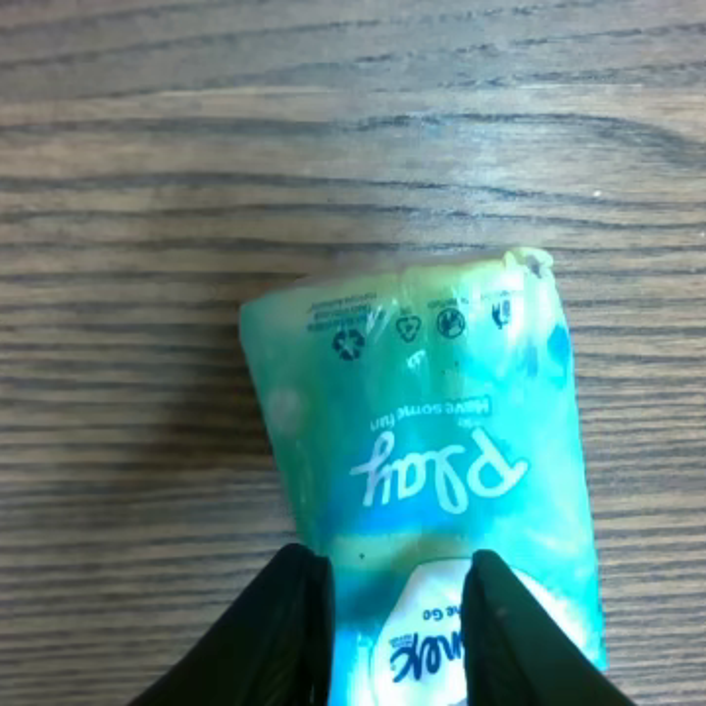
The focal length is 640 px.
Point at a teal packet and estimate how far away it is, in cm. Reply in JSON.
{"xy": [410, 359], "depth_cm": 9.3}
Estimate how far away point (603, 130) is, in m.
0.124
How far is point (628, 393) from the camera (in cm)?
13.1
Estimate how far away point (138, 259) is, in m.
0.121
